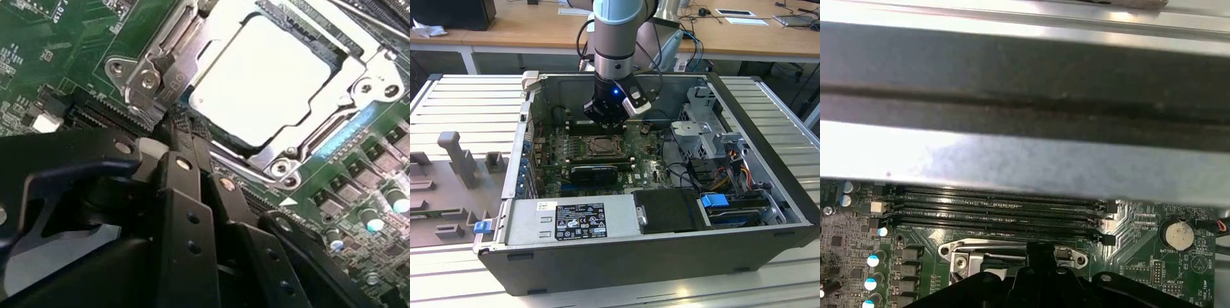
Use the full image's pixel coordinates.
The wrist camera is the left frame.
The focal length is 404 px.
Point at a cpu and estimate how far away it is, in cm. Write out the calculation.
Position in the image: (260, 80)
Edge pixels: (227, 131), (297, 40)
Span in the image = √((297 − 227)² + (131 − 40)²) = 115 px
True span ≈ 4.3 cm
Depth = focal length × true span ÷ span in the image = 404 × 4.3 ÷ 115 = 15.1 cm
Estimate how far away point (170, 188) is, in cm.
10.0
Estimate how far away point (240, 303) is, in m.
0.083
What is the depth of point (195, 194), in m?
0.108
